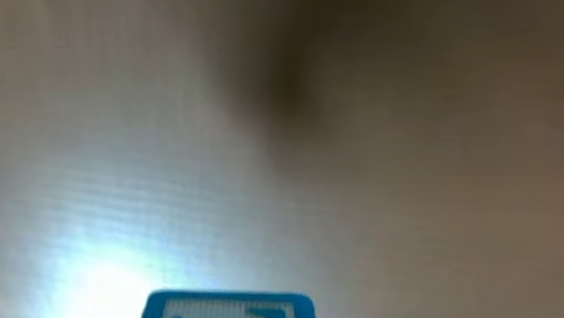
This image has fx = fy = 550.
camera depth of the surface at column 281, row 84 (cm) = 16.7
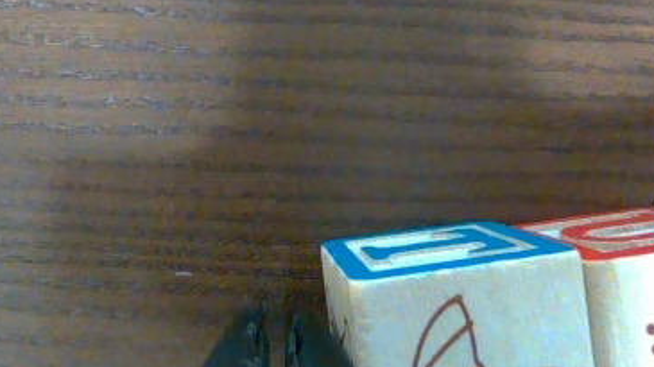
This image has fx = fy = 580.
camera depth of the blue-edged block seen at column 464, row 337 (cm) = 7.5
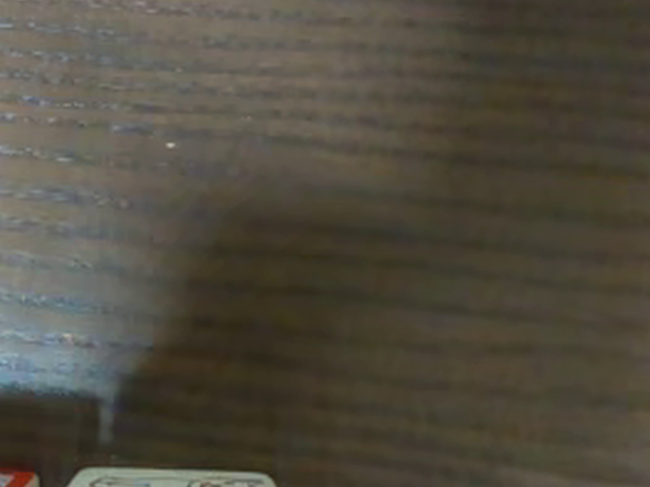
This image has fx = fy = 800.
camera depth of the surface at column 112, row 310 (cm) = 11.7
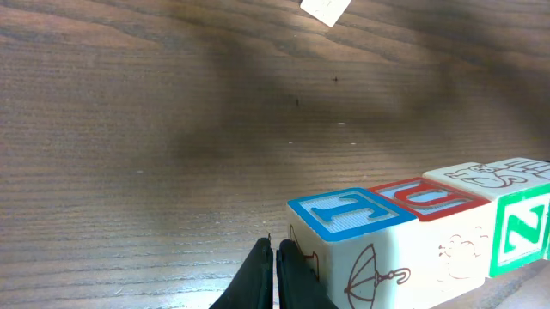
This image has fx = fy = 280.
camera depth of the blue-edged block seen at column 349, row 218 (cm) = 8.4
